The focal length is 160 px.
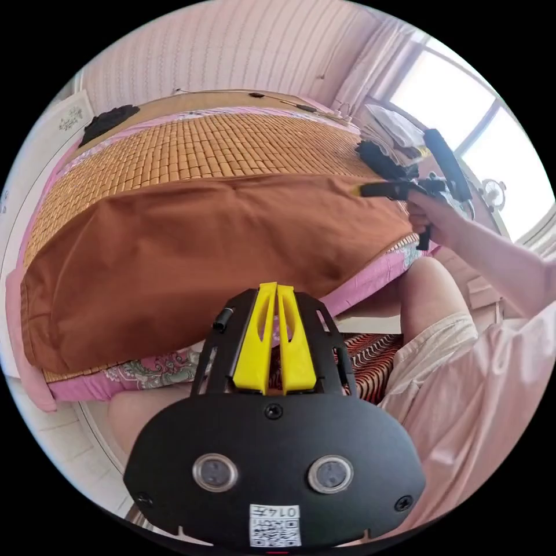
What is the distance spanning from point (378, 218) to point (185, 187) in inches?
20.61

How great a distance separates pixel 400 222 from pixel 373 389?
543 millimetres

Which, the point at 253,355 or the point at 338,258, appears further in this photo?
the point at 338,258

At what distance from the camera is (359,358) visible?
1.102 feet

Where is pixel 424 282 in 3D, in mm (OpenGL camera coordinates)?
(418, 4, -363)

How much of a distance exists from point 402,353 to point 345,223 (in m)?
0.32

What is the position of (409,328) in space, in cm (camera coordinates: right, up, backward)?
(31.8, -10.9, -31.8)

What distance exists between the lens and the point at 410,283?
41.8cm

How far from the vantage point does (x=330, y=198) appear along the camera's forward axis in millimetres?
383

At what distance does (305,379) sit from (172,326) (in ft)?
0.61

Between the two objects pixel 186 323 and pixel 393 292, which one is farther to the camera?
pixel 393 292

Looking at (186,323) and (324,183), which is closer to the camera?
(186,323)

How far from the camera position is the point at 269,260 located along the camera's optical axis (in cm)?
27.3

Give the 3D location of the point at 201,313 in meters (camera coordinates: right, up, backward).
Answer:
(-0.103, -0.039, -0.198)

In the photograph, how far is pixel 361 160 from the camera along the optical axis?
0.61 metres

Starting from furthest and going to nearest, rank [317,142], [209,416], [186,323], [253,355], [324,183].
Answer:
[317,142]
[324,183]
[186,323]
[253,355]
[209,416]

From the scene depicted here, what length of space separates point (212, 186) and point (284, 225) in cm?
17.4

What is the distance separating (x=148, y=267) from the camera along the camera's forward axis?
0.20 m

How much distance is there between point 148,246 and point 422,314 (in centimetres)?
58.6

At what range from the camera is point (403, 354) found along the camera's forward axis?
0.861ft

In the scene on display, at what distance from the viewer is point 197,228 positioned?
0.25 metres

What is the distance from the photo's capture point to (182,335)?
180 mm

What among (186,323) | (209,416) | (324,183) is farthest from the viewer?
(324,183)
